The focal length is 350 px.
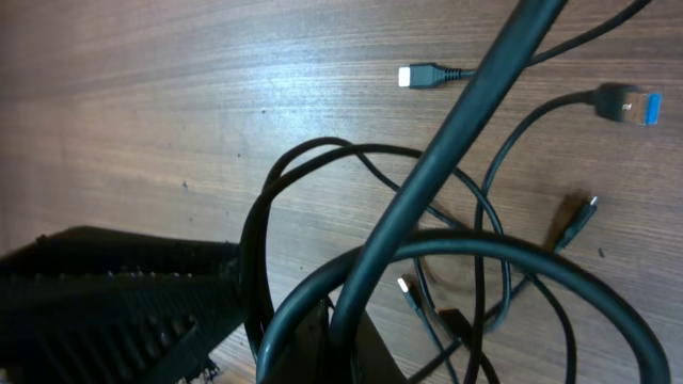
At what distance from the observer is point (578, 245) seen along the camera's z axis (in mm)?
258

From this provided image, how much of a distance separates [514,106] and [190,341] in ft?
0.880

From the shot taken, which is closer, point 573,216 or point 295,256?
point 573,216

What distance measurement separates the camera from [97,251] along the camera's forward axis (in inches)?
4.99

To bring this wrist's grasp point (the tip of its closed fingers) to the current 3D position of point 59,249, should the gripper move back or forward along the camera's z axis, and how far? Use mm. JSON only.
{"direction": "forward", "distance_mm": 31}

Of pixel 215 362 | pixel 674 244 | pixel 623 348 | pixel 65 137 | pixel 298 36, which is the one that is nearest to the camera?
pixel 674 244

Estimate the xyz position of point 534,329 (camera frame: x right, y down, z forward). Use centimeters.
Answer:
(16.0, 11.2, 28.0)

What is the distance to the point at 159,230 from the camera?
1.592 ft

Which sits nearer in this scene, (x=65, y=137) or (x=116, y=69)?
(x=116, y=69)

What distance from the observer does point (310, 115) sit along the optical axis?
351 mm

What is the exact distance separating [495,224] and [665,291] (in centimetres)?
11.6

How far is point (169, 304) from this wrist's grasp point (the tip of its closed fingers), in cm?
4.9

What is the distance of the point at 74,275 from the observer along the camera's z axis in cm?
12.7

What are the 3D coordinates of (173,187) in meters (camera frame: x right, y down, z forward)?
(-0.220, -0.006, 0.461)

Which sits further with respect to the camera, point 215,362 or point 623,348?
point 215,362

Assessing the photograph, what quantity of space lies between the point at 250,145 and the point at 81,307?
31.3 centimetres

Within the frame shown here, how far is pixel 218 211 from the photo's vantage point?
1.402ft

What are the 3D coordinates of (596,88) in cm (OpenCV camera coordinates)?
(18.2, -7.3, 24.2)

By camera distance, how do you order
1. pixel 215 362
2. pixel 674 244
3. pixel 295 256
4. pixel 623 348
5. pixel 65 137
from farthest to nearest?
pixel 65 137 → pixel 215 362 → pixel 295 256 → pixel 623 348 → pixel 674 244

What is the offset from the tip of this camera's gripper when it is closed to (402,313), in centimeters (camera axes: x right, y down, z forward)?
(6.2, 8.2, 23.6)

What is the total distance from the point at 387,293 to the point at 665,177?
22.9 cm

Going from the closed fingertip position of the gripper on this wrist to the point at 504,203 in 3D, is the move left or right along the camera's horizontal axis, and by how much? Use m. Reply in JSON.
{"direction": "right", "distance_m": 0.135}

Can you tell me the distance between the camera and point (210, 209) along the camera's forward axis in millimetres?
433

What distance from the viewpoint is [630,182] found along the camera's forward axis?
24.0 cm

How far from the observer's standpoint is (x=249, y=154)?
1.291ft

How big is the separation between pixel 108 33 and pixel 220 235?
336 millimetres

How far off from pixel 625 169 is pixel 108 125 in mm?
615
